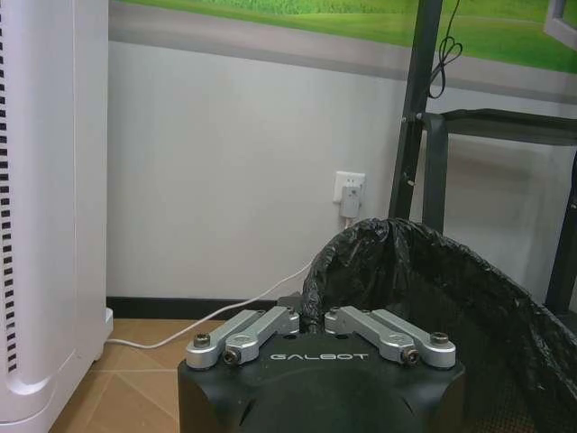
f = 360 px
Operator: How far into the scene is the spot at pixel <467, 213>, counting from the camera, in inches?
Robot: 40.9 in
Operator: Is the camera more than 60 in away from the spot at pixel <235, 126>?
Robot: No
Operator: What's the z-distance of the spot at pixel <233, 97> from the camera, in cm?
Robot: 86.4 cm
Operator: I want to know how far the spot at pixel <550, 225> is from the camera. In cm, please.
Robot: 109.6 cm
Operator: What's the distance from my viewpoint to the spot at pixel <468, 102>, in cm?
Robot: 97.1 cm
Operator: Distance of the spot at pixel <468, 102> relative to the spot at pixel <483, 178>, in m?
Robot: 0.221 m
